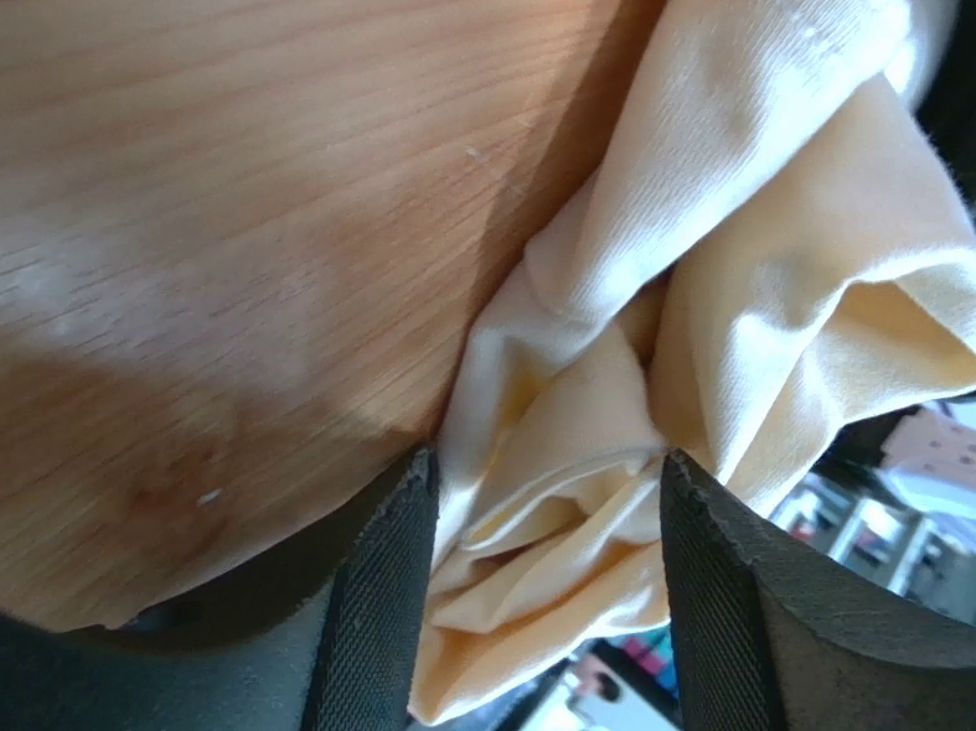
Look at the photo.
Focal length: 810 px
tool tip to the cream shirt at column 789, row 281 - 56 mm
